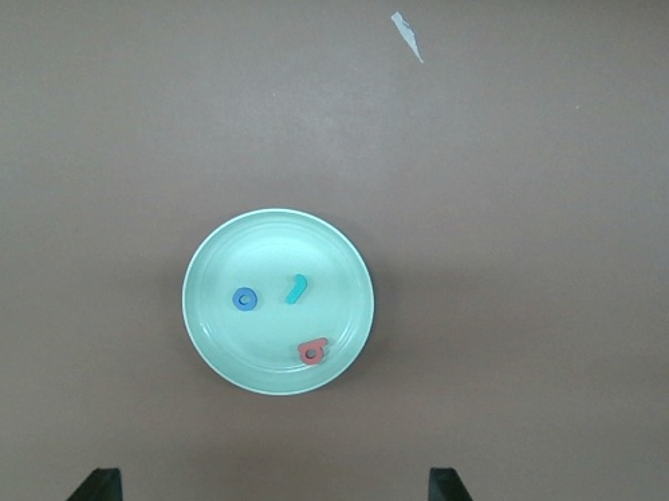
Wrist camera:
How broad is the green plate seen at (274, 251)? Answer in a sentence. Edge to edge, the green plate seen at (274, 251) spans 198 millimeters.
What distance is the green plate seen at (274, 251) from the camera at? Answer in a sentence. The green plate seen at (274, 251) is at a depth of 547 millimeters.
